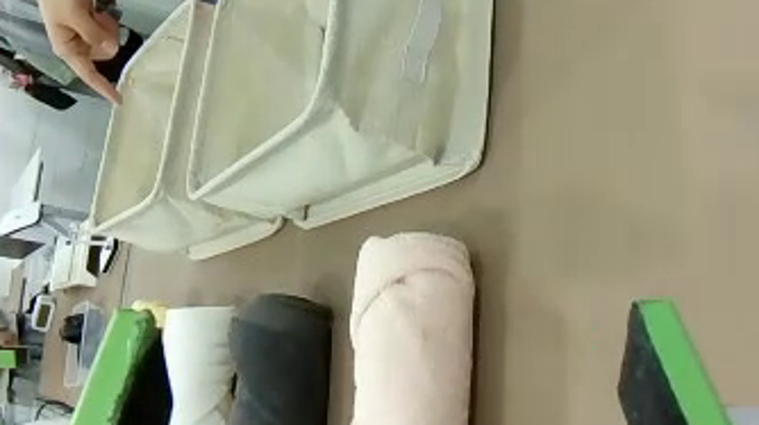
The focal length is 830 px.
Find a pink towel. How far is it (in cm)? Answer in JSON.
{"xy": [410, 403], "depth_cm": 46.7}
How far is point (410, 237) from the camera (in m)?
0.508
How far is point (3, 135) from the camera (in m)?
5.213
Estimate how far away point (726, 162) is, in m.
0.392
